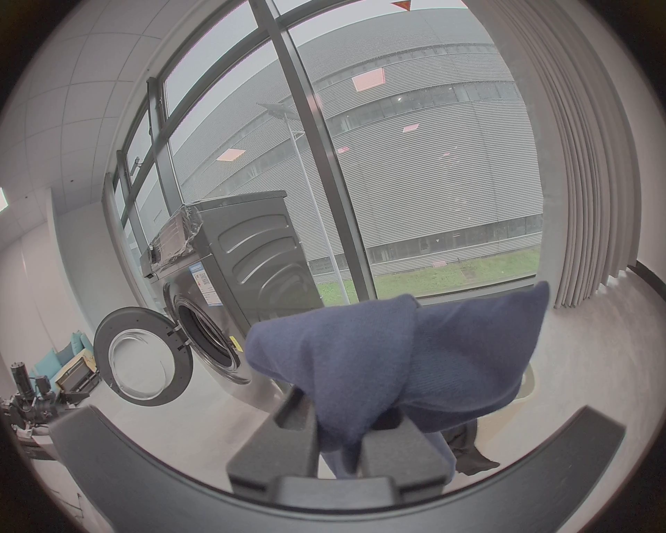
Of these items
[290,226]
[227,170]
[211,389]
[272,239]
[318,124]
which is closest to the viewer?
[272,239]

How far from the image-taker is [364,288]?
38.35 inches

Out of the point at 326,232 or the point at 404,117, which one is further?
the point at 326,232

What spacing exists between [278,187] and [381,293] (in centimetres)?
93.3

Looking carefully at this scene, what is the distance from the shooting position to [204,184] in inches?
48.23

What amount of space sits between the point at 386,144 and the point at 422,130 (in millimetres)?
194

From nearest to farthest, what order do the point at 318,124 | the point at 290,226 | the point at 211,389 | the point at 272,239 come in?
the point at 272,239 < the point at 290,226 < the point at 318,124 < the point at 211,389

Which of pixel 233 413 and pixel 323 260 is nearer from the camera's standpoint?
pixel 233 413

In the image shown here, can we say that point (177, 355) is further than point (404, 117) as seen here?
No

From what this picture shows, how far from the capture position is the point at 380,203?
0.93 meters

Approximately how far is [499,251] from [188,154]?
2.42 meters

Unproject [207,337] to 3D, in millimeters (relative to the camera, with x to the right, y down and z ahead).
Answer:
(-546, 311, 654)

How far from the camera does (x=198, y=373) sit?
3.266 ft

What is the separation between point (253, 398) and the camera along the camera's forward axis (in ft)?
2.00

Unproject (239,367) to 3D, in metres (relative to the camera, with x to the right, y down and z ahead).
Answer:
(-0.307, 0.333, 0.503)

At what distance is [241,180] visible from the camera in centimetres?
109.5

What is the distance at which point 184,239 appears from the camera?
310mm

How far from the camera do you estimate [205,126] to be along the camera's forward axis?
101.2 centimetres

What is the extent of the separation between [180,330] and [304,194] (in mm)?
930

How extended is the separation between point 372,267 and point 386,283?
0.14 meters

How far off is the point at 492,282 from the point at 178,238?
1435 millimetres

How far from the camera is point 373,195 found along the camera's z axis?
0.92 meters

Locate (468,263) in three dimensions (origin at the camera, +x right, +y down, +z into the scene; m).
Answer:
(0.779, -0.011, 0.891)
